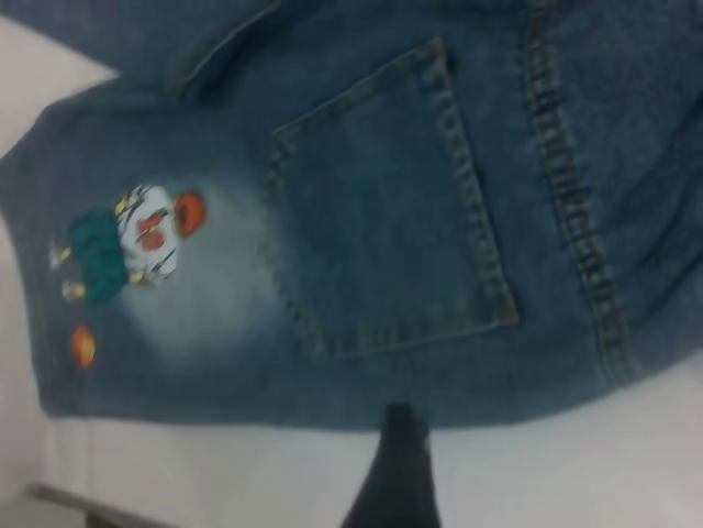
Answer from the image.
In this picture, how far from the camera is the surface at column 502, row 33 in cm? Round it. I'd estimate 27 cm.
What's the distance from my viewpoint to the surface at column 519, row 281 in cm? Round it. It's about 27 cm away.
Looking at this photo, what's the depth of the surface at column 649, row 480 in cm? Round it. It's about 25 cm away.
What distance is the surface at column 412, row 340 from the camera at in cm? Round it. The camera is 30 cm from the surface at column 412, row 340.
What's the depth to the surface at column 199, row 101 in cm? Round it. 38 cm from the camera.
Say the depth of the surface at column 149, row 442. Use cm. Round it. 44 cm or so.
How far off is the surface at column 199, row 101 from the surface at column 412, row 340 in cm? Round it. Somewhere around 19 cm.
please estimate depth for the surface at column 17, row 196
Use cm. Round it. Approximately 51 cm.
